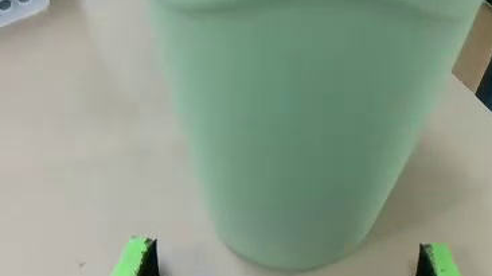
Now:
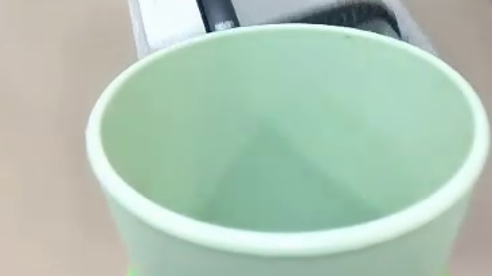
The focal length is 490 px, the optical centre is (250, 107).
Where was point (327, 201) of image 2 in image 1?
out of view
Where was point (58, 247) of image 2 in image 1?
out of view
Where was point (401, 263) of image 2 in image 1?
on the gripper
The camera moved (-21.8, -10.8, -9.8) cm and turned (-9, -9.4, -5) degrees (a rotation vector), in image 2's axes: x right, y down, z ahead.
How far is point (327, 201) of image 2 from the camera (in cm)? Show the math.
Same point in image 1: out of view, so can't triangulate
Depth by eye ≈ 13.2 cm
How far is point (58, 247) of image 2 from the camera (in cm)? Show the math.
Same point in image 1: out of view, so can't triangulate
Depth by eye ≈ 35.9 cm
